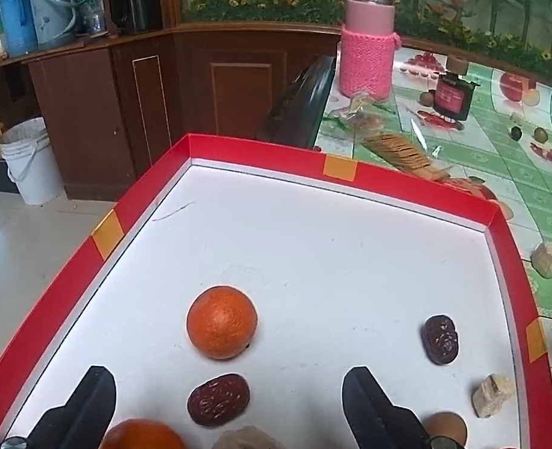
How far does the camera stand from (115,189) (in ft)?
4.980

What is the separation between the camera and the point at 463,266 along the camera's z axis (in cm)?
23.8

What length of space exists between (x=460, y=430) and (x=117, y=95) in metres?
1.422

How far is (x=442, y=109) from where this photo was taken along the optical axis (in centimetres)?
49.4

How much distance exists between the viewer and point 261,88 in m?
1.336

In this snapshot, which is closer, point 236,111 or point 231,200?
point 231,200

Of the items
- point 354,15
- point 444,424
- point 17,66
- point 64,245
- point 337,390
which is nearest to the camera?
point 444,424

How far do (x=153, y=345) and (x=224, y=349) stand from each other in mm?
42

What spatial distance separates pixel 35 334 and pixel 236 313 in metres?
0.099

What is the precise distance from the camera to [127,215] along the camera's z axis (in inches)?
8.62

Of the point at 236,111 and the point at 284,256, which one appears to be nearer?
the point at 284,256

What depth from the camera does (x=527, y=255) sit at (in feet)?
0.862

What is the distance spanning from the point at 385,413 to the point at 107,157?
1557 mm

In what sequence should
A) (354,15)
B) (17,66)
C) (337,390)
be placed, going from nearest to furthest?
(337,390)
(354,15)
(17,66)

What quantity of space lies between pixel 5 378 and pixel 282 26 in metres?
1.307

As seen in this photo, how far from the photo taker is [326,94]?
507 millimetres

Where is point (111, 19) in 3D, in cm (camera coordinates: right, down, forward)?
(-58.1, -79.7, 114.8)

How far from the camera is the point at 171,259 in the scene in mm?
215

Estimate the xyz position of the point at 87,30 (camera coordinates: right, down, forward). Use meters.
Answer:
(-0.725, -0.821, 1.222)

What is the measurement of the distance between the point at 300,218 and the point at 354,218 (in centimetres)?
4.0

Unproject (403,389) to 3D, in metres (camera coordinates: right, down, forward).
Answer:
(0.065, 0.079, 0.163)

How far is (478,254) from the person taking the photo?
25.0 cm

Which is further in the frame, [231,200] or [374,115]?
[374,115]
